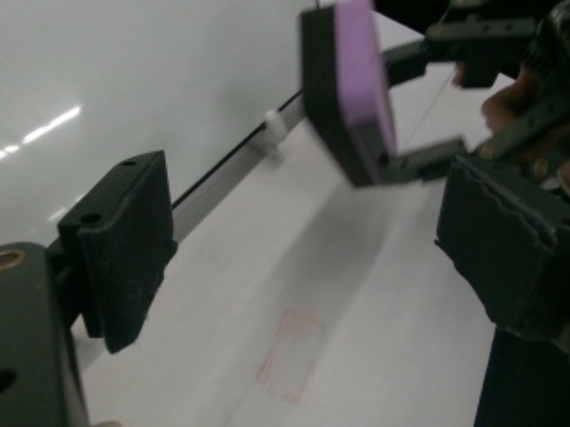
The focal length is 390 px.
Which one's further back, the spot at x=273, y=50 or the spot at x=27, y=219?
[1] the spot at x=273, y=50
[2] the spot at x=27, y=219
1
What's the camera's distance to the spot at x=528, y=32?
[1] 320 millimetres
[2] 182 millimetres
2
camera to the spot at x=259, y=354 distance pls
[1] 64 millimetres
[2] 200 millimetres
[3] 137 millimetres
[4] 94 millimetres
2
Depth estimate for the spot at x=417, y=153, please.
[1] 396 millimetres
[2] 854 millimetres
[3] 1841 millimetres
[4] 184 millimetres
4
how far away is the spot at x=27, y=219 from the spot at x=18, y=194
10 millimetres.
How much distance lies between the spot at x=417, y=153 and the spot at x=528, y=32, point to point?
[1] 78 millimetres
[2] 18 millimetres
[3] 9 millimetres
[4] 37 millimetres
1
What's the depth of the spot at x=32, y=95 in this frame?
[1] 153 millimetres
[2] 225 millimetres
1
